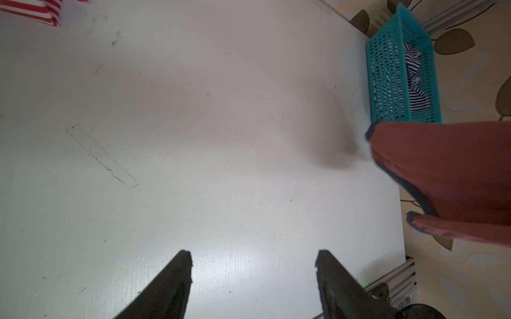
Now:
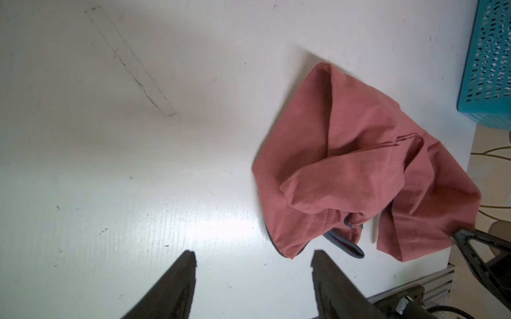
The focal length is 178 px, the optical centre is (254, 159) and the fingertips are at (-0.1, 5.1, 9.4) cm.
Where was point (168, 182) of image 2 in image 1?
[136, 238]
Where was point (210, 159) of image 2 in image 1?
[170, 212]
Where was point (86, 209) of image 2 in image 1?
[68, 274]
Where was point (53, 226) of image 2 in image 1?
[39, 294]
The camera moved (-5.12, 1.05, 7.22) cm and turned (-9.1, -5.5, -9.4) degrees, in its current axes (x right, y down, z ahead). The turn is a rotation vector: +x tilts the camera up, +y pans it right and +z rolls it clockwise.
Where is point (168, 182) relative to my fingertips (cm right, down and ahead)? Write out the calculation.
In image 1: (136, 238)
Lens distortion: small
Without the rotation = (136, 238) rotated by (9.1, 5.5, 9.4) degrees = (156, 186)
Shift in x = 156 − 168 = -12 px
Pixels from centre = 156 − 254 = -98 px
Depth = (focal length × move right − pixels from centre × move ahead) / shift = (178 × (-5.12) − (-98) × 7.22) / (-12) = (-911.36 − (-707.56)) / (-12) = -203.8 / (-12) = 17.0 cm
Right of the camera = (x − centre x) × depth / focal length = (168 − 254) × 17.0 / 178 = -8.2 cm
Down from the camera = (y − centre y) × depth / focal length = (182 − 159) × 17.0 / 178 = 2.2 cm
From the fingertips = (right, down, depth) − fingertips = (-8.2, 2.2, 17.0) − (-0.1, 5.1, 9.4) = (-8.1, -2.9, 7.6) cm
If I closed now, would that point be between the fingertips? no
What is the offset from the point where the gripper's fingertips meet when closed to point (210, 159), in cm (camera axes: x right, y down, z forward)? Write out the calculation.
In image 1: (170, 212)
Lens distortion: small
Without the rotation = (170, 212) rotated by (9.1, 5.5, 9.4) degrees = (187, 169)
Shift in x = 187 − 210 = -23 px
Pixels from centre = 187 − 254 = -67 px
Depth = (focal length × move right − pixels from centre × move ahead) / shift = (178 × (-5.12) − (-67) × 7.22) / (-23) = (-911.36 − (-483.74)) / (-23) = -427.62 / (-23) = 18.6 cm
Right of the camera = (x − centre x) × depth / focal length = (210 − 254) × 18.6 / 178 = -4.6 cm
Down from the camera = (y − centre y) × depth / focal length = (159 − 159) × 18.6 / 178 = 0.0 cm
From the fingertips = (right, down, depth) − fingertips = (-4.6, 0.0, 18.6) − (-0.1, 5.1, 9.4) = (-4.5, -5.1, 9.2) cm
If I closed now, would that point be between the fingertips? no
